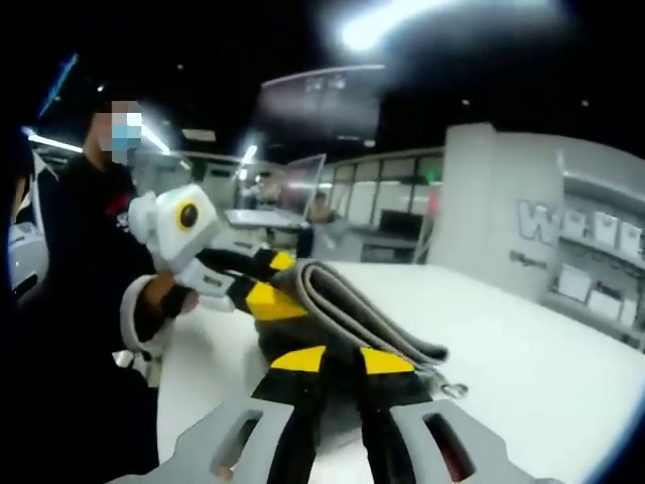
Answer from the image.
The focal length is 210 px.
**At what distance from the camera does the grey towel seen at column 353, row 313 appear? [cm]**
15.3cm.

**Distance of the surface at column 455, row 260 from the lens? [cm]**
245.3cm.

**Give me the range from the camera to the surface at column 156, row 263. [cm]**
15.9cm.

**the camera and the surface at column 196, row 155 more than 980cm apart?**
No.

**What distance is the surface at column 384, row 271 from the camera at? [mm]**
818mm.

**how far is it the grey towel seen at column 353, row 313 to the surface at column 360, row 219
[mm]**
5041mm.

